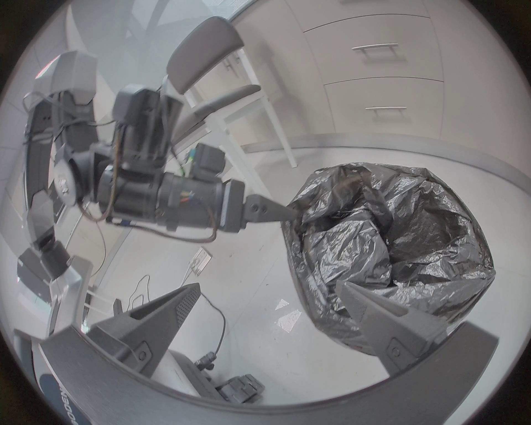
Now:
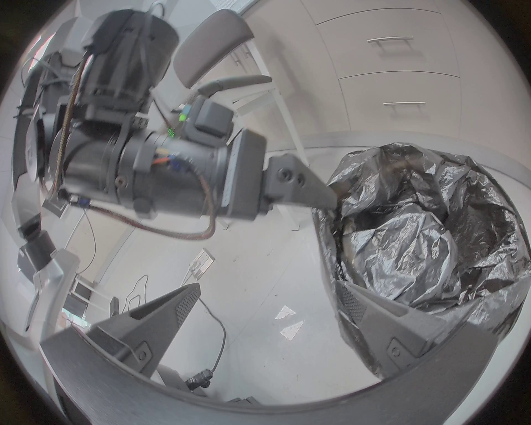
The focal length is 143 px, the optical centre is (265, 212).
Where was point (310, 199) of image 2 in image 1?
[274, 217]
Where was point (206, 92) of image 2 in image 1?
[202, 114]
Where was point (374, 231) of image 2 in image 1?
[325, 233]
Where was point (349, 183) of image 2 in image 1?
[308, 199]
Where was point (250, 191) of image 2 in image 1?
[238, 215]
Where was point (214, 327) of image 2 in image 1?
[215, 316]
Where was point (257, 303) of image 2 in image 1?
[251, 292]
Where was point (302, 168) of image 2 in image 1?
[265, 202]
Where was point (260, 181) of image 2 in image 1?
[241, 210]
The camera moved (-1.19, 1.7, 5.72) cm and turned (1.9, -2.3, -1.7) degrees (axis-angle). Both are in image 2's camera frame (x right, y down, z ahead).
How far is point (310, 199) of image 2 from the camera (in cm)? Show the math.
Same point in image 1: (274, 217)
Lens distortion: small
Corrected for the turn = (274, 217) rotated by (-1.9, 2.3, 1.7) degrees = (280, 222)
Disparity in x = 280 - 310 = -30 px
Pixels from centre = 280 - 265 = 15 px
Depth = (focal length * move right - pixels from centre * move ahead) / disparity = (143 * (-1.19) - 15 * 5.72) / (-30) = (-170.17 - 85.8) / (-30) = -255.97 / (-30) = 8.5 cm
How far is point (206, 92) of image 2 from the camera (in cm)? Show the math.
Same point in image 1: (202, 114)
Lens distortion: too large to triangulate
Estimated depth ~ 18.9 cm
